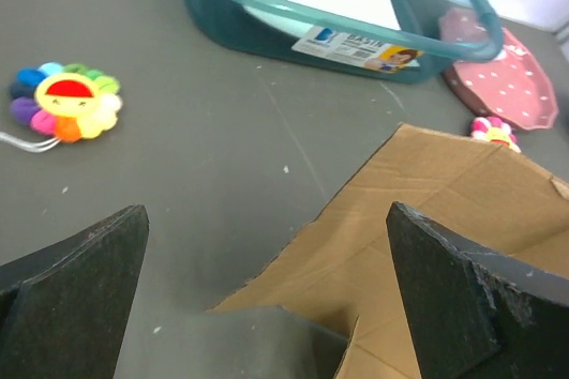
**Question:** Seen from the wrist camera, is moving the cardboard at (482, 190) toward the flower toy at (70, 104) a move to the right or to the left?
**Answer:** left

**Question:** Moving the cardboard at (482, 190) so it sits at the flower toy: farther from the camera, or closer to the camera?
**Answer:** farther

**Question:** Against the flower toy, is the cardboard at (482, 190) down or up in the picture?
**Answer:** down

